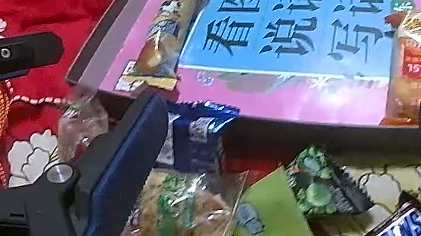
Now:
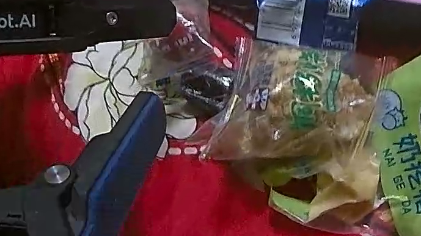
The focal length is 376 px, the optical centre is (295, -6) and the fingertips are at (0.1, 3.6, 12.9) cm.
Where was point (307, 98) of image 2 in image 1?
[167, 217]
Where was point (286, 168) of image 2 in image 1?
out of view
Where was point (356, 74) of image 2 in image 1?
[218, 190]
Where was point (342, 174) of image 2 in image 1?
out of view
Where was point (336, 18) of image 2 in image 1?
[198, 143]
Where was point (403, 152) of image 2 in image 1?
out of view
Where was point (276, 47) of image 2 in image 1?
[149, 171]
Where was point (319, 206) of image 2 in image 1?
out of view
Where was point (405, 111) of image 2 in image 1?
[262, 220]
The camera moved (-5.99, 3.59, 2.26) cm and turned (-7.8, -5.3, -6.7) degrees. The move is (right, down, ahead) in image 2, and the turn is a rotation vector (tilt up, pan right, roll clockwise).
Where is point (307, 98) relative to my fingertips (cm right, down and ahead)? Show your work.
Match in image 1: (167, 217)
Lens distortion: too large to triangulate
Depth by eye ≈ 14.0 cm
Right of the camera = (x − centre x) × depth / focal length = (307 − 295) × 14.0 / 376 = 0.4 cm
Down from the camera = (y − centre y) × depth / focal length = (98 − (-6)) × 14.0 / 376 = 3.9 cm
Offset = (right, down, depth) − fingertips = (0.4, 3.9, 14.0) − (0.1, 3.6, 12.9) = (0.3, 0.3, 1.1) cm
Would closing now pinch that exact spot? maybe
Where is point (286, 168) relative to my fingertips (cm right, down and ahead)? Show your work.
Match in image 1: out of view, so can't triangulate
Depth by eye ≈ 14.6 cm
Right of the camera ≈ -0.4 cm
Down from the camera ≈ 7.3 cm
Offset = (right, down, depth) − fingertips = (-0.4, 7.3, 14.6) − (0.1, 3.6, 12.9) = (-0.5, 3.7, 1.7) cm
Would closing now pinch that exact spot? no
